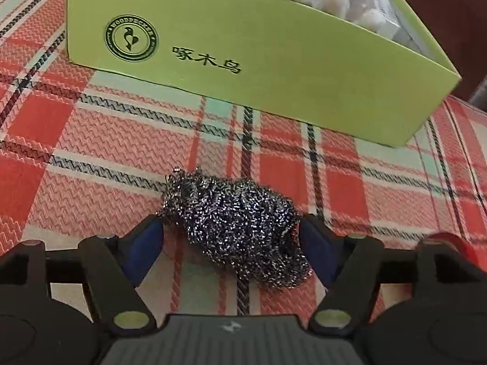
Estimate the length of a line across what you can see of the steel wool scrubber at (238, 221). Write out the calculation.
True span: about 4.3 cm
Endpoints: (228, 269), (248, 179)
Span in the image = sqrt((248 - 228)^2 + (269 - 179)^2) = 92 px
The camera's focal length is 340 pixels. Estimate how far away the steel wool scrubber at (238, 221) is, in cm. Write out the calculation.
Distance = focal length * true span / span in the image = 340 * 4.3 / 92 = 15.9 cm
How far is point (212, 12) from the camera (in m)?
0.189
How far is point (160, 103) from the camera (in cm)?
22.3
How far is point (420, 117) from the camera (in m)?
0.242
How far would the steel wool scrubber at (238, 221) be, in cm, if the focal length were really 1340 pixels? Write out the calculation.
Distance = focal length * true span / span in the image = 1340 * 4.3 / 92 = 62.6 cm
